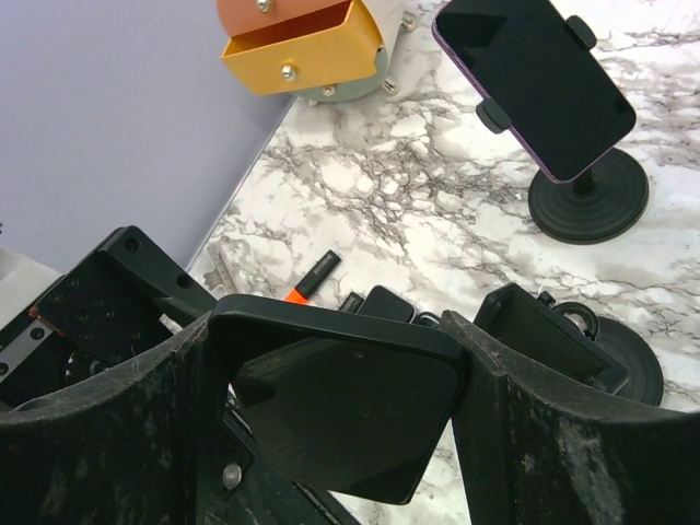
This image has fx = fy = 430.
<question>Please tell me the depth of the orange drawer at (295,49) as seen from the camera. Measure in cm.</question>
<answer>Somewhere near 53.4 cm.</answer>
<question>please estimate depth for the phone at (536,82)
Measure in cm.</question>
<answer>Depth: 28.7 cm.</answer>
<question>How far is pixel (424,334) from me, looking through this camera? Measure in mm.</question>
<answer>I'd say 106 mm.</answer>
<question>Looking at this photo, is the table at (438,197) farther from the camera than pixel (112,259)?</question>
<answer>Yes.</answer>
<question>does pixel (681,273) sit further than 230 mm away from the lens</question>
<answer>Yes.</answer>
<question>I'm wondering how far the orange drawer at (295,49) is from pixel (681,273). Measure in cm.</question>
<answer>That's roughly 48.7 cm.</answer>
